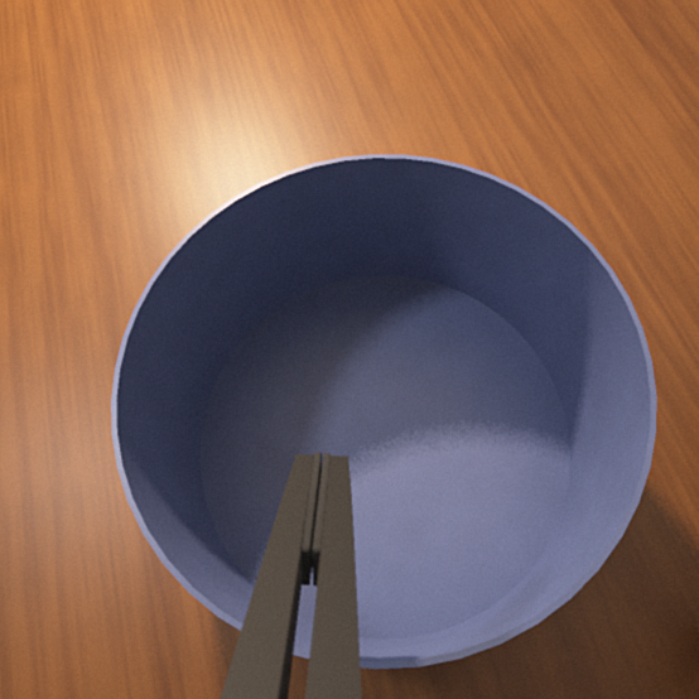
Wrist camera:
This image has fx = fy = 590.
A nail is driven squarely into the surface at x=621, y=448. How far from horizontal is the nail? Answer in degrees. 0 degrees
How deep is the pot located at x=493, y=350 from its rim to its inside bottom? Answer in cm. 9.3 centimeters
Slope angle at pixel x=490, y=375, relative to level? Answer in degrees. 0 degrees
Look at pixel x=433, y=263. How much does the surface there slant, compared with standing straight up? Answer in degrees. 2 degrees
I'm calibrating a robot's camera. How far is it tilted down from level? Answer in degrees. 66 degrees
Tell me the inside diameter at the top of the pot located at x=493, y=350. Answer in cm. 18.7 centimeters
